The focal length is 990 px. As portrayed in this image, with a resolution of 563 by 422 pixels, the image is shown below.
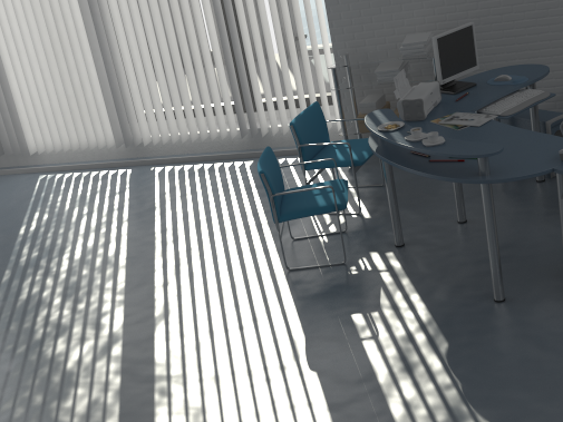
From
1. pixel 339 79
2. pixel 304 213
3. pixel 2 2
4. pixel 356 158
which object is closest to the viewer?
pixel 304 213

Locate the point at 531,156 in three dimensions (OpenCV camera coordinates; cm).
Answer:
(134, -29, 541)

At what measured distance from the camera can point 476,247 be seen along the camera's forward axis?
6254mm

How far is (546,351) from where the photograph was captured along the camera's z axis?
501 cm

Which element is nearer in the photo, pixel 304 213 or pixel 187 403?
pixel 187 403

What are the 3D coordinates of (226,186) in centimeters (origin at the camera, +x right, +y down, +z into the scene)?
(-46, -20, 821)

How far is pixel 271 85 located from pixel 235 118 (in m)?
0.47

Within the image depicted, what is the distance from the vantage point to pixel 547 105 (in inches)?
306

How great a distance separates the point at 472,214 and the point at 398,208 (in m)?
0.64

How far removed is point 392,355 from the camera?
523cm

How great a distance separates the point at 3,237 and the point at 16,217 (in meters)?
0.45

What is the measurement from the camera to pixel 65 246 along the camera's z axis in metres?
7.62

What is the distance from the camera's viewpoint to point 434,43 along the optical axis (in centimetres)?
660

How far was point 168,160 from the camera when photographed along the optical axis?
9.09 metres

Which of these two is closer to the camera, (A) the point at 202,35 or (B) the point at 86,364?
(B) the point at 86,364

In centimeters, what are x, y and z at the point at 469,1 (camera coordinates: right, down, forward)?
(143, -159, 764)

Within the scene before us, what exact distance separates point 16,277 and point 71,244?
1.91ft

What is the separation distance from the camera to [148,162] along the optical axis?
9172 mm

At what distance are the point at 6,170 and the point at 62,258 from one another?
108 inches

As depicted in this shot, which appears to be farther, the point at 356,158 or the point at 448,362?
the point at 356,158

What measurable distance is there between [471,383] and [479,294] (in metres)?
0.92

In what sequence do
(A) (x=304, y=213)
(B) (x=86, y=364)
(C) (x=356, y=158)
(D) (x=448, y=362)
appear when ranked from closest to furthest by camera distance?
(D) (x=448, y=362), (B) (x=86, y=364), (A) (x=304, y=213), (C) (x=356, y=158)

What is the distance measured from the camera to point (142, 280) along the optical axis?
22.2 ft
